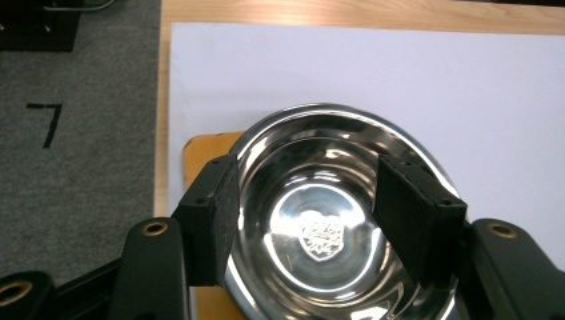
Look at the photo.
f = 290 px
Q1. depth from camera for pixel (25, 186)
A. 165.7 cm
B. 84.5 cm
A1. B.

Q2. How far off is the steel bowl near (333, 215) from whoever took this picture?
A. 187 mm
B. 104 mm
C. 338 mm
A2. A.

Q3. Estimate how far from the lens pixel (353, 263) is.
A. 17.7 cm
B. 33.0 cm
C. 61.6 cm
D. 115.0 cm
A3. A.

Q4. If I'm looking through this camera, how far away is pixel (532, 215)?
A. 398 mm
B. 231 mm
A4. B.

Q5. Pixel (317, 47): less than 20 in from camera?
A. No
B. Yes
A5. B.

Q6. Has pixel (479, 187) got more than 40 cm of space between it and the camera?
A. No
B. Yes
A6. A.

